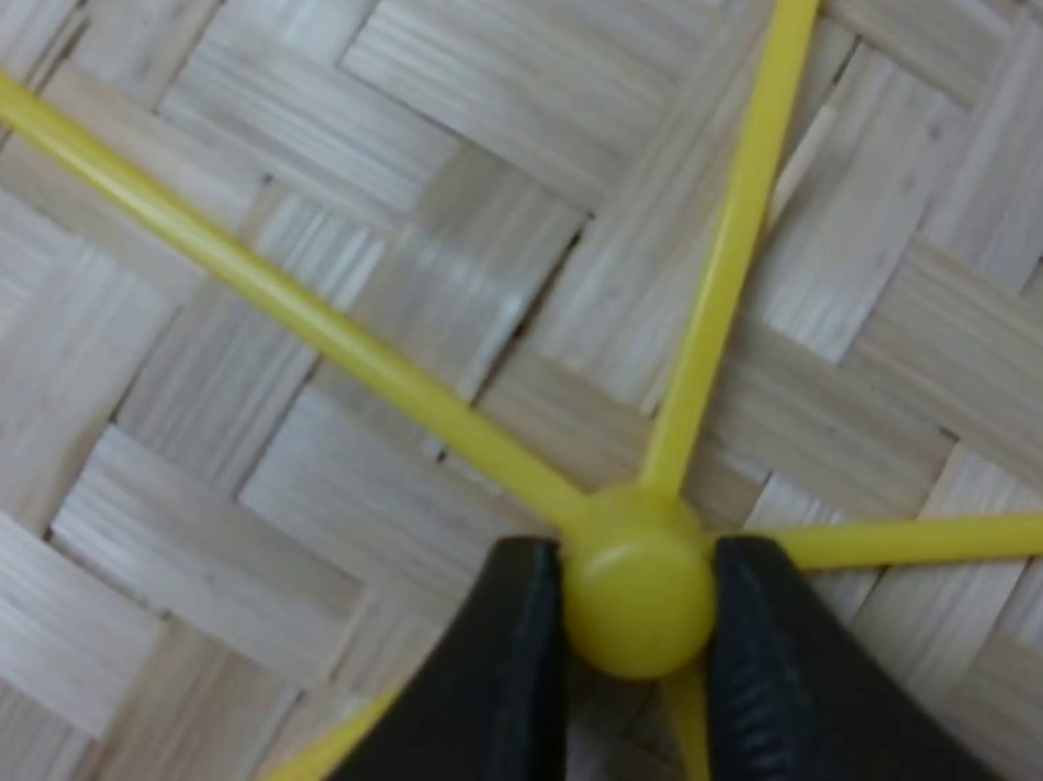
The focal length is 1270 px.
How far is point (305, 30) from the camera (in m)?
0.126
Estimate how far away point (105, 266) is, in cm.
12.5
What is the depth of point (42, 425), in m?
0.125
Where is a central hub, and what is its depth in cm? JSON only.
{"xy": [636, 545], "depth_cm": 10.8}
